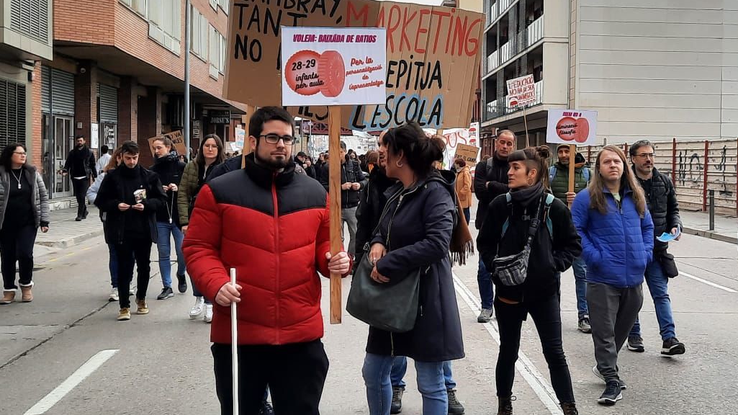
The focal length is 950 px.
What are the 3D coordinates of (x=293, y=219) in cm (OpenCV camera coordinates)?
(-32, 5, 418)

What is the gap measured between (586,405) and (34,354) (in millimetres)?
4728

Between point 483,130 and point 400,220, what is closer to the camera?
point 400,220

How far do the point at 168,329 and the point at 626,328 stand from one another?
15.1 ft

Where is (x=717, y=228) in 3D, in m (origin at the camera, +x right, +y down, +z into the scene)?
(8.94, 0.54, 23.47)

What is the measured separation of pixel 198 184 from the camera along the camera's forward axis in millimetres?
9389

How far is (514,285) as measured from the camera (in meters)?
5.35

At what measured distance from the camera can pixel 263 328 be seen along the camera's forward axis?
414 cm

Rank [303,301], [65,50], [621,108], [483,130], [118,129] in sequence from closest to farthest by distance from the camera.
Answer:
1. [303,301]
2. [65,50]
3. [118,129]
4. [621,108]
5. [483,130]

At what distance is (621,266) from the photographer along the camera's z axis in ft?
21.4

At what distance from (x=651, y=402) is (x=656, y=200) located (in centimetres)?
248

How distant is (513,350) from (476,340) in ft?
10.2

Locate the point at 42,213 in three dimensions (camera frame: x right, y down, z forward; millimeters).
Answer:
(-3685, 65, 11459)

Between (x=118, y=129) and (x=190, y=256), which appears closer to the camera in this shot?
(x=190, y=256)

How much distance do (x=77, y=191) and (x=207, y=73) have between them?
16.9 metres

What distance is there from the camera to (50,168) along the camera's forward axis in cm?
2720

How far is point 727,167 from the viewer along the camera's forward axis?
1076 inches

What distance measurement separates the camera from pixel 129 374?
7.44 m

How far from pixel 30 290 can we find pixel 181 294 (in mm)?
1649

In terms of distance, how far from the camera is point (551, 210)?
5.66 meters

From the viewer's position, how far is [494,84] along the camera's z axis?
62.2m

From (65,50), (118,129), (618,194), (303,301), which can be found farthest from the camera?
(118,129)

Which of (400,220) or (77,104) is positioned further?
(77,104)
